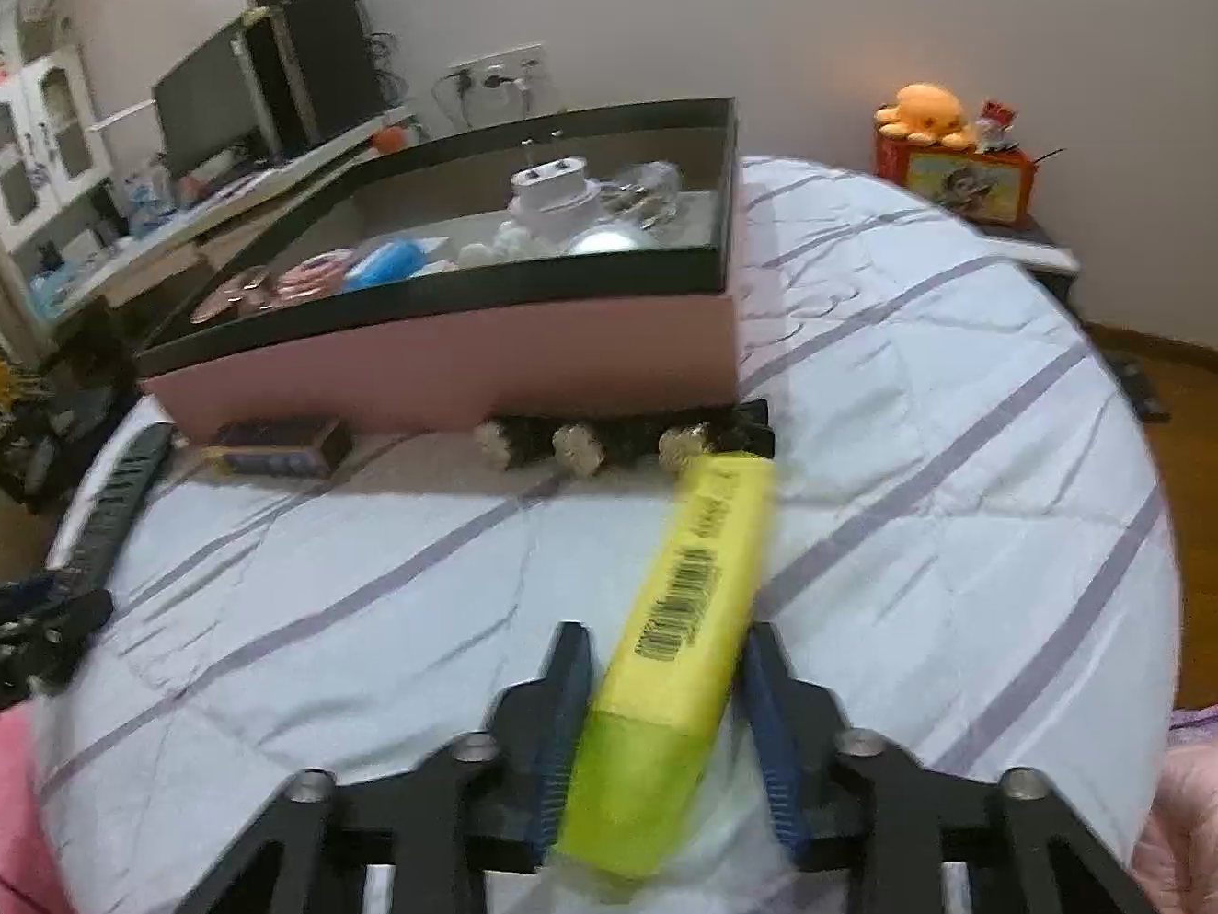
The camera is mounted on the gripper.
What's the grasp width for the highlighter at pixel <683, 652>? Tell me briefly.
Looks like 23 mm.
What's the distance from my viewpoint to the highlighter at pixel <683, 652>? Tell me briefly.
It's about 103 mm away.
